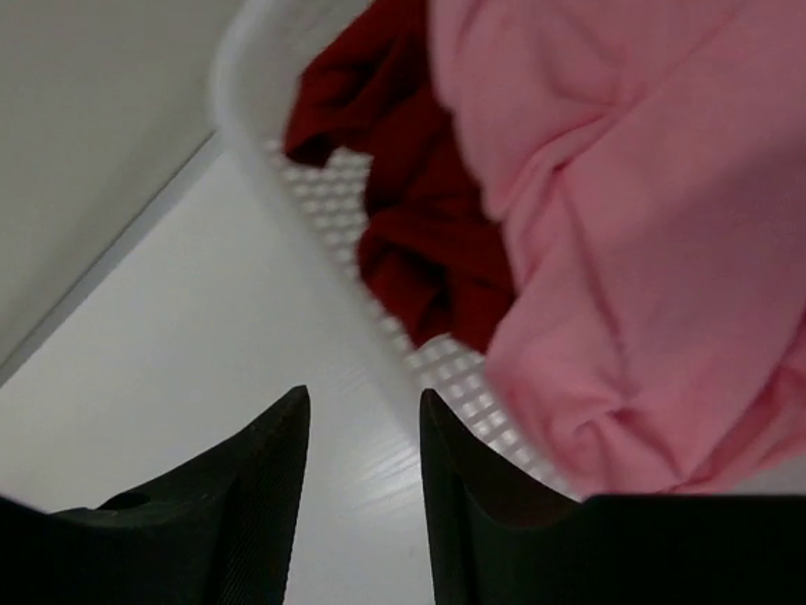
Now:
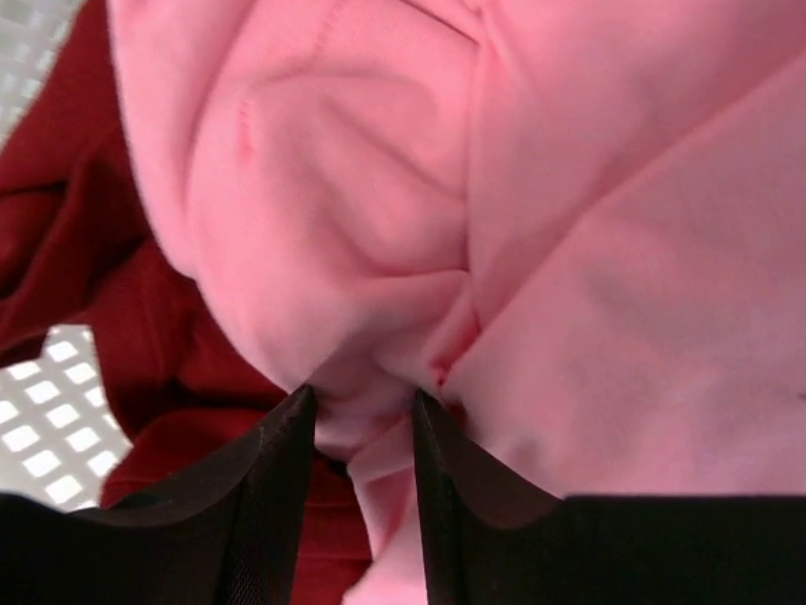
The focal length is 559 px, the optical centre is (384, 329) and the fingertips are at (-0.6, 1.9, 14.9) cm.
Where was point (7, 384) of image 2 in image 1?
[306, 178]
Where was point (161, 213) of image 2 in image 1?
[443, 63]
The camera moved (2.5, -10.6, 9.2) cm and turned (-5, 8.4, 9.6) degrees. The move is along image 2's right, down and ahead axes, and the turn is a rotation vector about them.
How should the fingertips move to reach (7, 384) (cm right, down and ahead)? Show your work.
In image 1: (306, 178)
Lens distortion: small
With the camera's turn undone = (306, 178) rotated by (5, -8.4, -9.6) degrees = (187, 141)
Parallax in y = 141 − 384 = -243 px
Pixels from centre = 141 − 329 = -188 px
Depth = (focal length × move down − pixels from centre × move ahead) / parallax = (559 × (-10.6) − (-188) × 9.2) / (-243) = (-5925.4 − (-1729.6)) / (-243) = -4195.8 / (-243) = 17.3 cm
Right of the camera = (x − centre x) × depth / focal length = (7 − 384) × 17.3 / 559 = -11.7 cm
Down from the camera = (y − centre y) × depth / focal length = (384 − 329) × 17.3 / 559 = 1.7 cm
Offset = (right, down, depth) − fingertips = (-11.7, 1.7, 17.3) − (-0.6, 1.9, 14.9) = (-11.1, -0.2, 2.4) cm
Is that point where the fingertips would close? no
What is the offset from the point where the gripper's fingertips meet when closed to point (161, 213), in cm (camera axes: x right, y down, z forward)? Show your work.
In image 1: (443, 63)
Lens distortion: small
With the camera's turn undone = (443, 63) rotated by (5, -8.4, -9.6) degrees = (310, 1)
Parallax in y = 1 − 213 = -212 px
Pixels from centre = 1 − 329 = -328 px
Depth = (focal length × move down − pixels from centre × move ahead) / parallax = (559 × (-10.6) − (-328) × 9.2) / (-212) = (-5925.4 − (-3017.6)) / (-212) = -2907.8 / (-212) = 13.7 cm
Right of the camera = (x − centre x) × depth / focal length = (161 − 384) × 13.7 / 559 = -5.5 cm
Down from the camera = (y − centre y) × depth / focal length = (213 − 329) × 13.7 / 559 = -2.8 cm
Offset = (right, down, depth) − fingertips = (-5.5, -2.8, 13.7) − (-0.6, 1.9, 14.9) = (-4.9, -4.7, -1.2) cm
Is that point where the fingertips would close? no
